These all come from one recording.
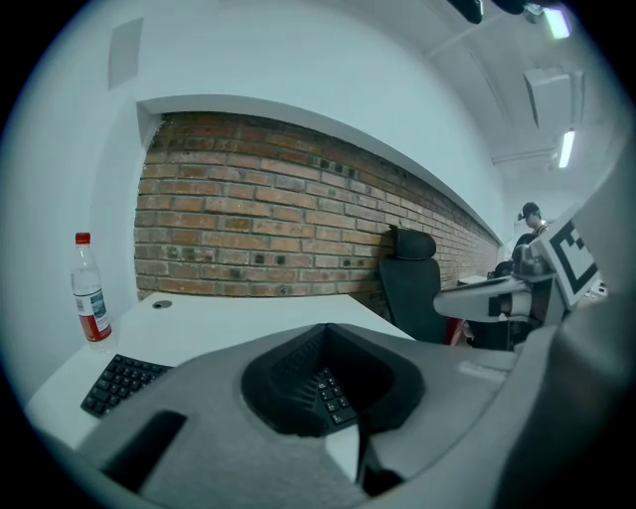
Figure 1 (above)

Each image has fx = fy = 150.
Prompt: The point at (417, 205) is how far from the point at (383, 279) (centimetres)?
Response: 60.7

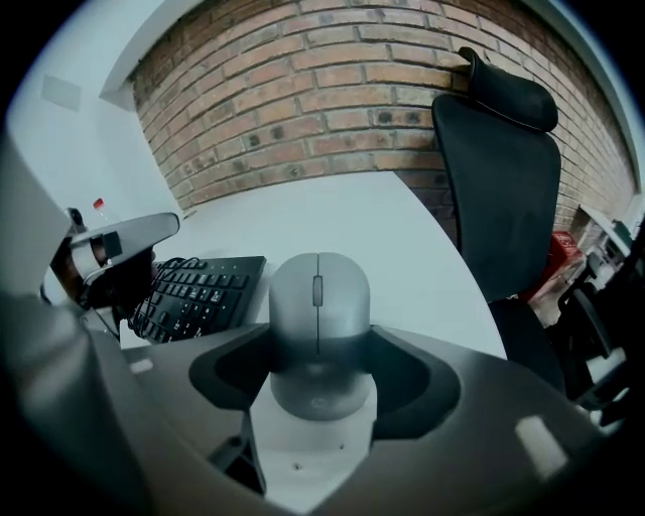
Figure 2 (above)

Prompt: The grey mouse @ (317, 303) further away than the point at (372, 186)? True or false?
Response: false

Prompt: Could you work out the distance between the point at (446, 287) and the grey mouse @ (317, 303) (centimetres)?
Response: 14.0

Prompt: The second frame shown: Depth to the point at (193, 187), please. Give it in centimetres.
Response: 48.1

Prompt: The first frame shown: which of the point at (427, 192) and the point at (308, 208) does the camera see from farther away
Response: point at (427, 192)

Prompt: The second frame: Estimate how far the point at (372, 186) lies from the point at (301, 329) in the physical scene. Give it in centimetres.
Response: 33.8

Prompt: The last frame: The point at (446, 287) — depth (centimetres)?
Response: 12.8

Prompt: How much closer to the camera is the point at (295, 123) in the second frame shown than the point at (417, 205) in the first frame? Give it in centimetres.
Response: 49.1

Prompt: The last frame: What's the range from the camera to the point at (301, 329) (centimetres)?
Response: 7.4

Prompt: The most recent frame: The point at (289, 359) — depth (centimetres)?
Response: 7.3

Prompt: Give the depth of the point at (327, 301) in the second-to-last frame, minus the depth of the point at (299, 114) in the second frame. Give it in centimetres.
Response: 26.4

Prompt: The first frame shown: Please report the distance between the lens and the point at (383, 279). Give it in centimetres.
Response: 55.2

